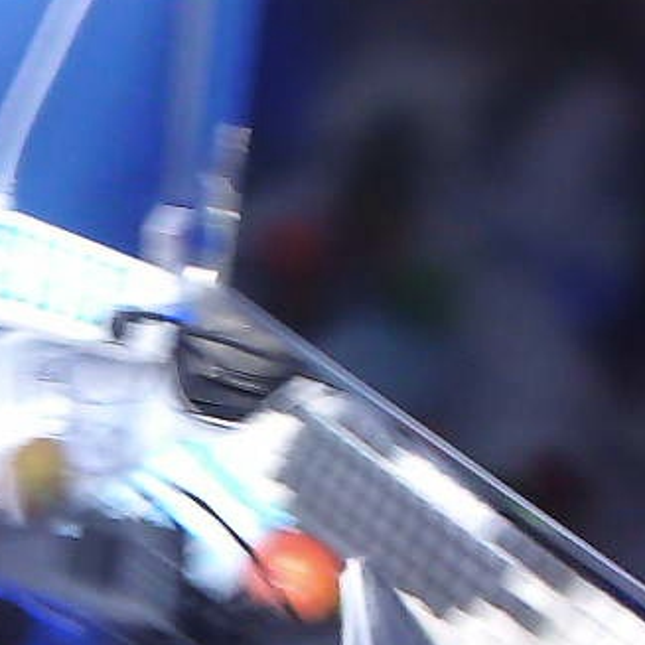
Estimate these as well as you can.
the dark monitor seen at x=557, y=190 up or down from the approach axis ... down
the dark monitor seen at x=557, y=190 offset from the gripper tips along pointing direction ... 377 mm
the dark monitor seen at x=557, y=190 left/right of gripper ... right
